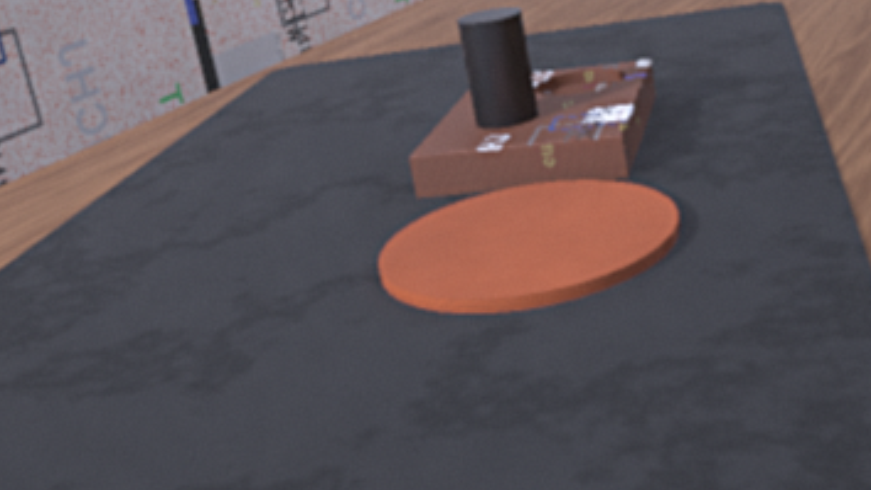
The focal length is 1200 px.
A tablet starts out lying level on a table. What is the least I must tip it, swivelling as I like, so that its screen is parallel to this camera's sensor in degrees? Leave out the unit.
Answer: 70
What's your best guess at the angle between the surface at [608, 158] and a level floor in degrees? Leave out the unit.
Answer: 90
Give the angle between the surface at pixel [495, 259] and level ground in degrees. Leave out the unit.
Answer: 0
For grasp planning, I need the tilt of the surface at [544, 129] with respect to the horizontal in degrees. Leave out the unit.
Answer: 2
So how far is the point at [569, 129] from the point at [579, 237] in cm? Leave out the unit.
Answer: 7.5
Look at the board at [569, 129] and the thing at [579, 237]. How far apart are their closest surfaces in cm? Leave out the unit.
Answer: 0.8
